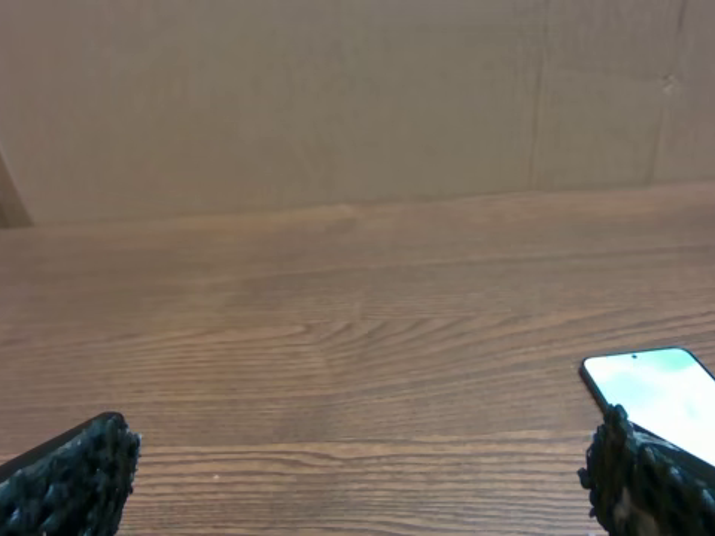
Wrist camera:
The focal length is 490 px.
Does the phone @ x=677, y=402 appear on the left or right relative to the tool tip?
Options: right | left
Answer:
right
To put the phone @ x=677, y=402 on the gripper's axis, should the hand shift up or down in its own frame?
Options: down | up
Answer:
down
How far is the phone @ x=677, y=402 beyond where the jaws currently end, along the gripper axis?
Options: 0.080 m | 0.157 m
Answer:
0.157 m
